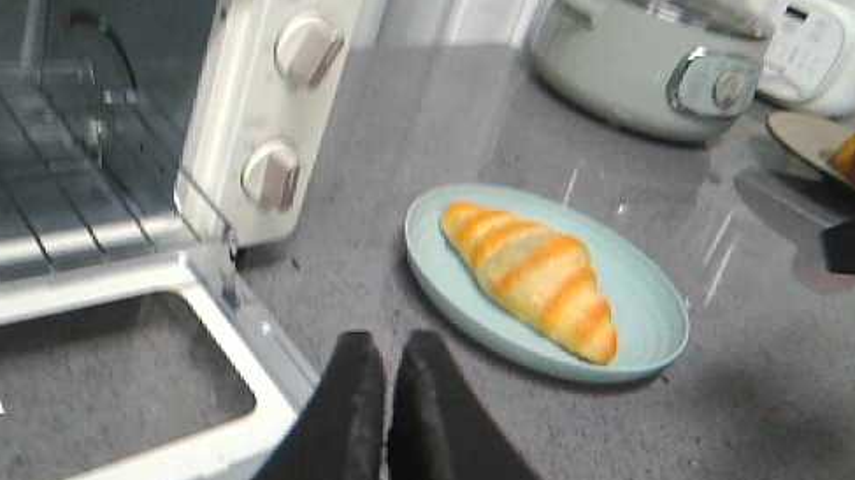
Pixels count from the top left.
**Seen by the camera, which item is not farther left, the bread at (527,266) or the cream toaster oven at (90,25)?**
the bread

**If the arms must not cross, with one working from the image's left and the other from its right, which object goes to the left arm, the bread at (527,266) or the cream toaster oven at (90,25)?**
the cream toaster oven

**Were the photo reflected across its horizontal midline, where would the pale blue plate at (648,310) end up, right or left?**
right

